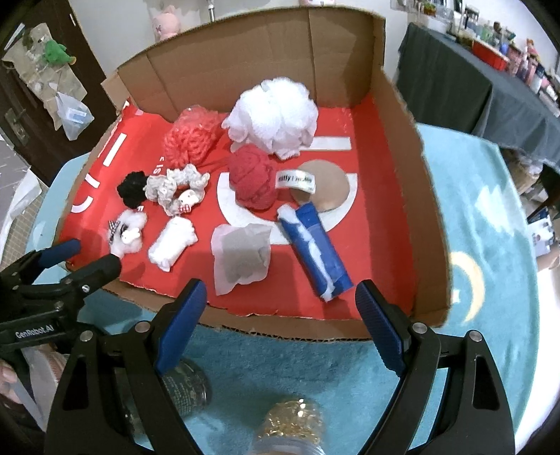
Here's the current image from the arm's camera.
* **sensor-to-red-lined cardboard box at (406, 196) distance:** 0.140 m
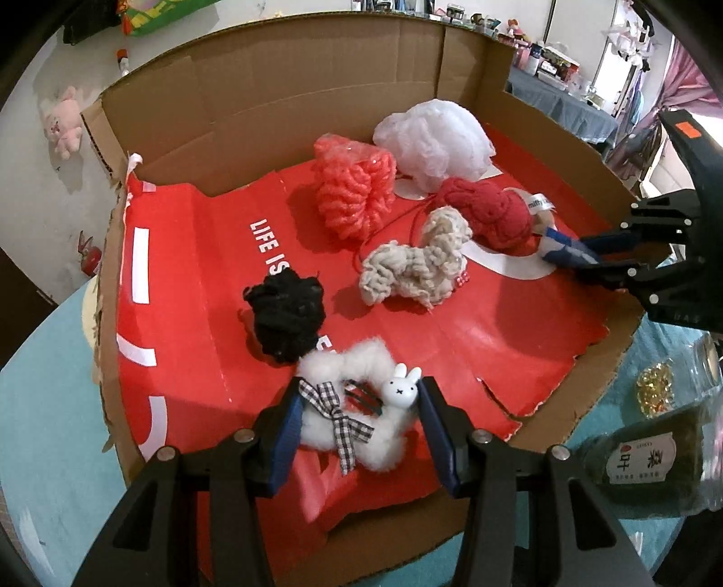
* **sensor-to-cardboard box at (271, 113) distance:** 0.163 m
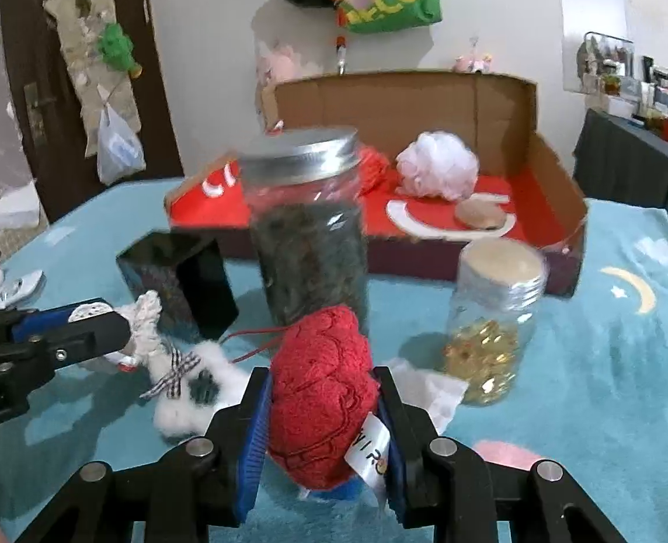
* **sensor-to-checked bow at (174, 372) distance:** 0.190 m
